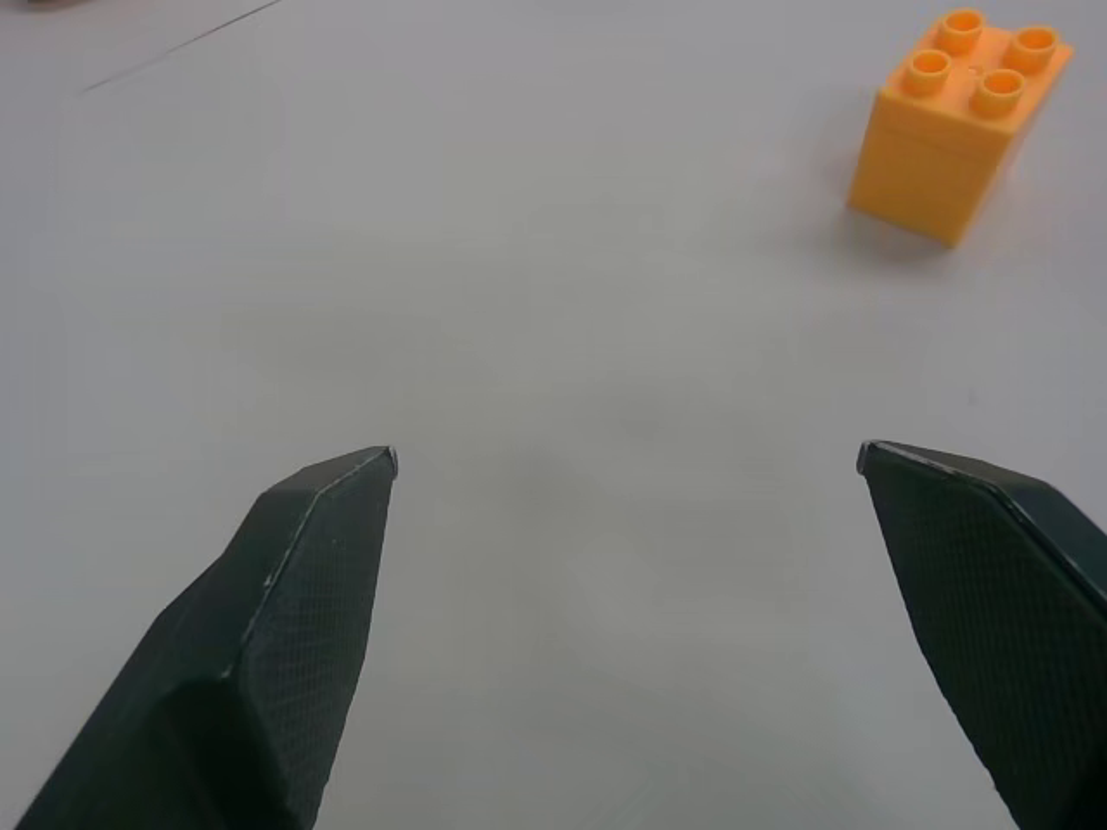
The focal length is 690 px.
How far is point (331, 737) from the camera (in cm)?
7.2
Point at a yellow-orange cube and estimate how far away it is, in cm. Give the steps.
Pixel: (960, 127)
Edge pixels: (887, 79), (1009, 152)
Size in pixels = √((1009 − 887)² + (152 − 79)²) = 142 px
True size ≈ 3.2 cm
Distance from the camera = focal length × true size ÷ size in pixels = 690 × 3.2 ÷ 142 = 15.5 cm
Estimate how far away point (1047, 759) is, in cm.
6.3
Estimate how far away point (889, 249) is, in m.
0.172
